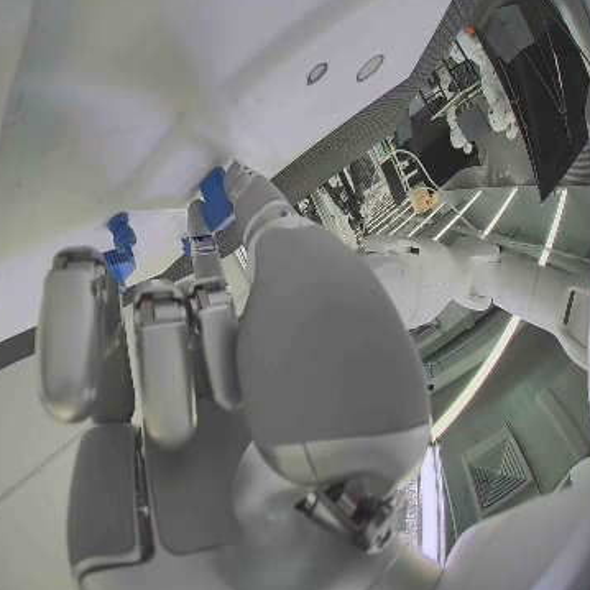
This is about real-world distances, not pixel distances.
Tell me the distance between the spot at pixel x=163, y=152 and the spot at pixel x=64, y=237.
About 6.5 centimeters apart.
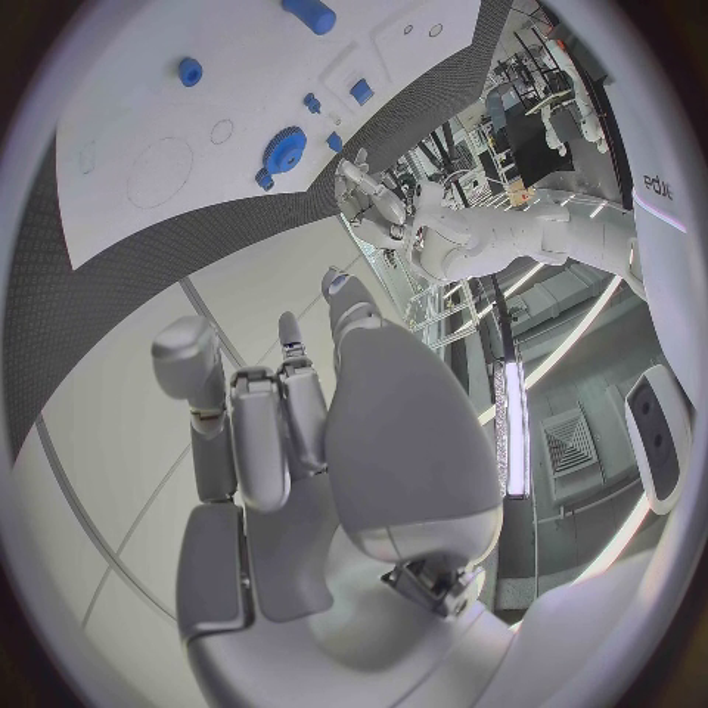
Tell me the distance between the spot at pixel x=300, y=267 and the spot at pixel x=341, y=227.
About 46.4 centimeters apart.
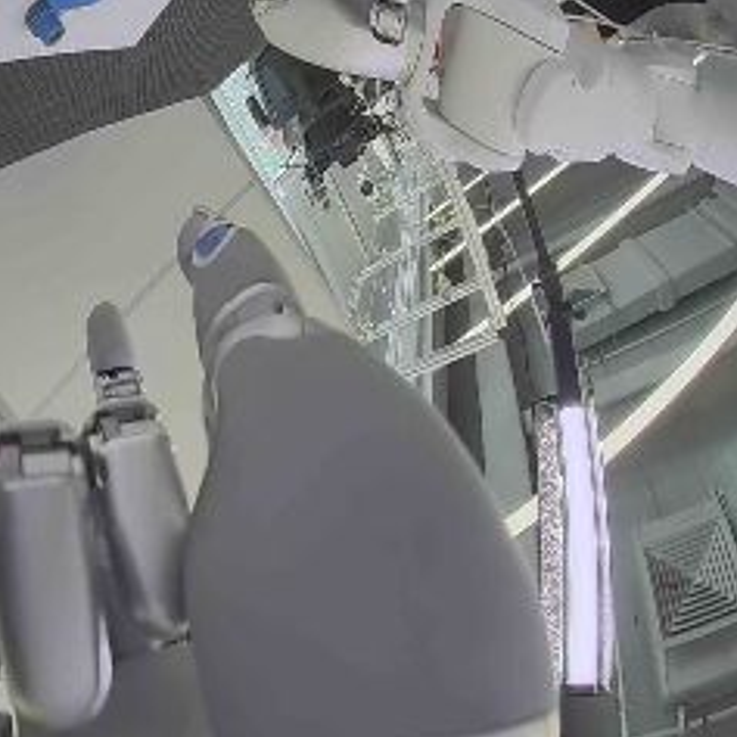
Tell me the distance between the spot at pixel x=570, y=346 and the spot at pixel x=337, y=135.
About 179.3 centimeters apart.
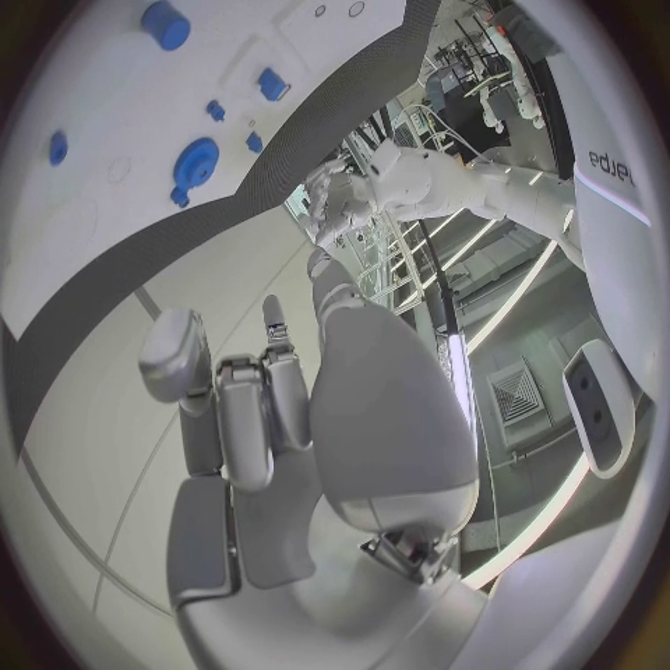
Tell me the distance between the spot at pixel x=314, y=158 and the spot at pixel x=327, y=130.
About 14.4 centimeters apart.
